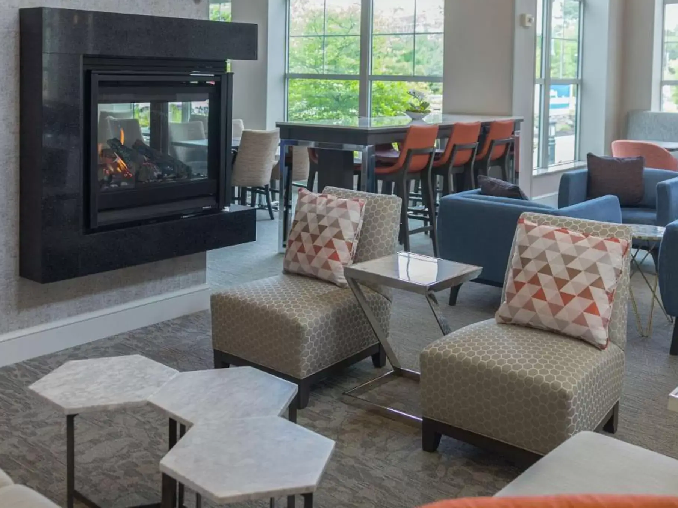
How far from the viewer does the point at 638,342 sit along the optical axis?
16.2 ft

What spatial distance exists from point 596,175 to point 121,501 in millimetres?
4971

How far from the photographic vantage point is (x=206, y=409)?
253 centimetres

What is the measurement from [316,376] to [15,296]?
1.52 m

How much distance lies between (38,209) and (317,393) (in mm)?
1531

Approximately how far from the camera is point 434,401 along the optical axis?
337 centimetres

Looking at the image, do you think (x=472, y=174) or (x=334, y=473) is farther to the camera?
(x=472, y=174)

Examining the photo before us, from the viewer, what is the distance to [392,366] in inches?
164

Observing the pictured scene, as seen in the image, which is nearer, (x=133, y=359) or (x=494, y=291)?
(x=133, y=359)

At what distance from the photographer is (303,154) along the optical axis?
8.18m

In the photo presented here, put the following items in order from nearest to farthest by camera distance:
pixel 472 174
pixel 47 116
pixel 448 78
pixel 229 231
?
1. pixel 47 116
2. pixel 229 231
3. pixel 472 174
4. pixel 448 78

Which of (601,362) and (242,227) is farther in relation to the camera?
(242,227)

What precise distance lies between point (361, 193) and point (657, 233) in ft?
5.79

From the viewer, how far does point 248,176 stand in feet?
25.2

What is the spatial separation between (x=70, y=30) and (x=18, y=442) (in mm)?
1856

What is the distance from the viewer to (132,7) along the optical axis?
15.2 feet

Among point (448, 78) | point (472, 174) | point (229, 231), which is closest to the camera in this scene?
point (229, 231)

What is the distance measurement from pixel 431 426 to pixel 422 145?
3.65 metres

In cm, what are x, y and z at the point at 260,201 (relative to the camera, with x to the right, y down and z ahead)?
(-80, -54, 930)

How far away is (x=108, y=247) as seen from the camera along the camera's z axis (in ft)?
14.6

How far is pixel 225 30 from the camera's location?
16.0ft

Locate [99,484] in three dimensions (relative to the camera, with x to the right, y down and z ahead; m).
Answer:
(-0.82, 0.79, 3.06)

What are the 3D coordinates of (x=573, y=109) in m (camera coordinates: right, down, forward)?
(2.66, -1.64, 10.45)
